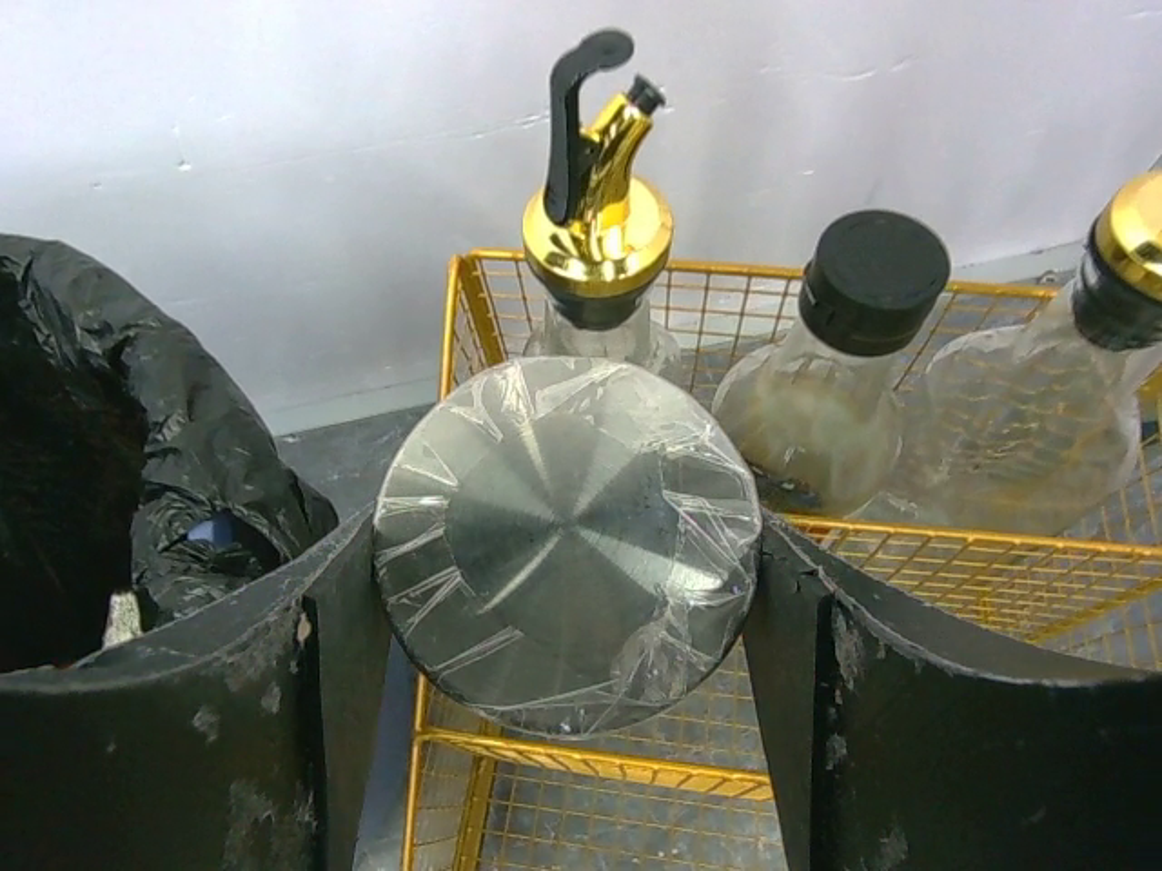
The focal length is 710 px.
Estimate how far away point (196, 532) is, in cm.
15.9
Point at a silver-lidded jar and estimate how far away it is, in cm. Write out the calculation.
Position in the image: (571, 518)
Endpoints: (376, 547), (756, 547)
Span in the image = 756 - 376 = 380 px
Real span ~ 6.7 cm
Distance = focal length * real span / span in the image = 710 * 6.7 / 380 = 12.5 cm
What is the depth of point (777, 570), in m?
0.118
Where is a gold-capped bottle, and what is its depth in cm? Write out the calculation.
Position in the image: (600, 227)
Endpoints: (526, 206), (666, 203)
Span in the image = sqrt((666 - 526)**2 + (206 - 203)**2) = 140 px
Real span ~ 3.2 cm
Distance = focal length * real span / span in the image = 710 * 3.2 / 140 = 16.2 cm
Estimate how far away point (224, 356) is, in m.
0.458
